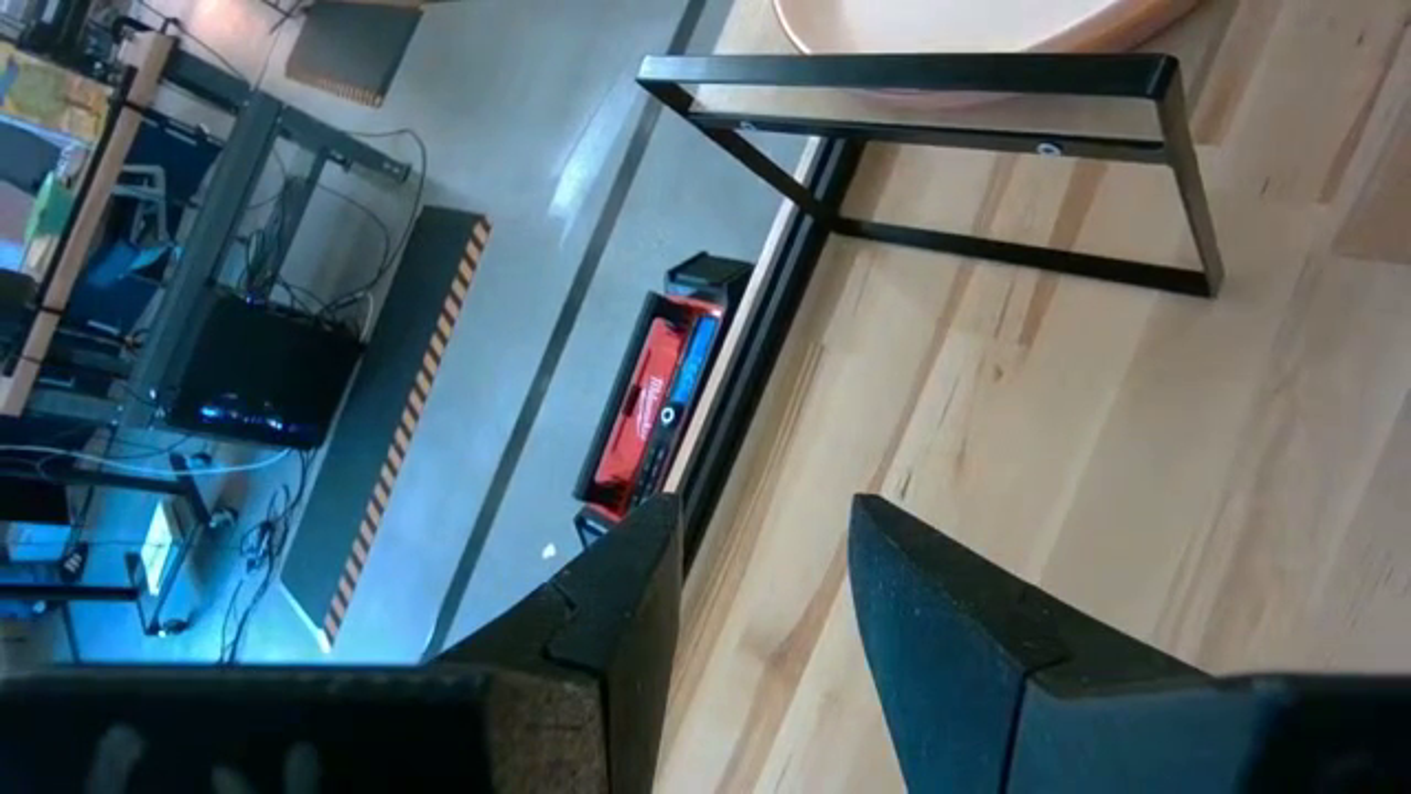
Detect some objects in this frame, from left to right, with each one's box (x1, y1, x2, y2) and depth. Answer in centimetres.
black metal stand: [0, 454, 214, 635]; 301.6 cm
wooden workbench: [0, 33, 174, 417]; 219.8 cm
black computer monitor: [165, 291, 362, 450]; 246.7 cm
black anti-fatigue mat: [282, 207, 489, 648]; 244.2 cm
black anti-fatigue mat: [284, 2, 421, 108]; 320.5 cm
red tool case: [575, 254, 750, 543]; 113.4 cm
black metal stand: [637, 55, 1224, 565]; 43.2 cm
wooden workbench: [659, 0, 1411, 792]; 29.2 cm

